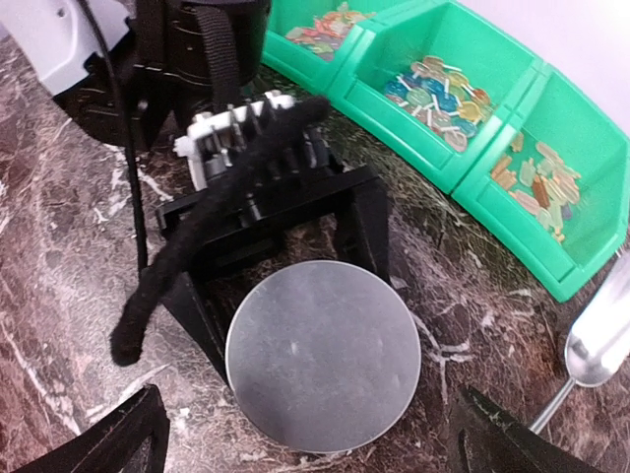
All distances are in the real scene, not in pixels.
### Determine the distance from the spot at pixel (x=442, y=377) to the spot at pixel (x=279, y=210). A rough figure will do. Reply in plain English.
The direct distance between the spot at pixel (x=442, y=377) and the spot at pixel (x=279, y=210) works out to 15cm.

### Which is closer to the camera if you compare the spot at pixel (x=162, y=122) and the spot at pixel (x=279, y=210)? Reply in plain English.
Comparing the spot at pixel (x=162, y=122) with the spot at pixel (x=279, y=210), the nearer to the camera is the spot at pixel (x=279, y=210).

### Please report the distance between the lens and the spot at pixel (x=139, y=117). A rough figure will do. Reply in plain English.
The picture puts the spot at pixel (x=139, y=117) at a depth of 18cm.

### For the log: distance between the spot at pixel (x=327, y=398) and the spot at pixel (x=162, y=122)? A rough figure will do. Reply in plain English.
The segment joining the spot at pixel (x=327, y=398) and the spot at pixel (x=162, y=122) has a length of 20cm.

### Would the spot at pixel (x=556, y=273) be more than 10cm from the camera in this shot? Answer yes or no.
Yes

